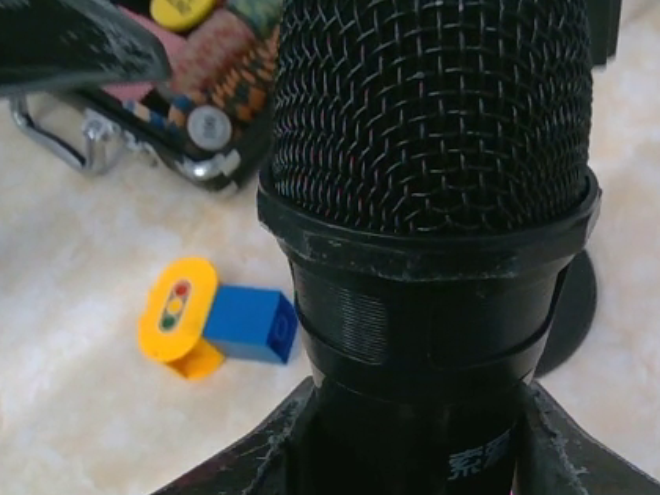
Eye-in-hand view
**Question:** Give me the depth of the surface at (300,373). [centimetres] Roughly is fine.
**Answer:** 38 centimetres.

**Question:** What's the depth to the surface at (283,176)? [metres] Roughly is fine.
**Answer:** 0.09 metres.

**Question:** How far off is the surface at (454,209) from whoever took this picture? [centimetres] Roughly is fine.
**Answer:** 8 centimetres.

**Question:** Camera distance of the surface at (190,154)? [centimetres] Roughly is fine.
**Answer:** 44 centimetres.

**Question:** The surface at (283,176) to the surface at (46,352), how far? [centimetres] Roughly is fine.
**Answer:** 39 centimetres.

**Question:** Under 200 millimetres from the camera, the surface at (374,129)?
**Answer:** Yep.

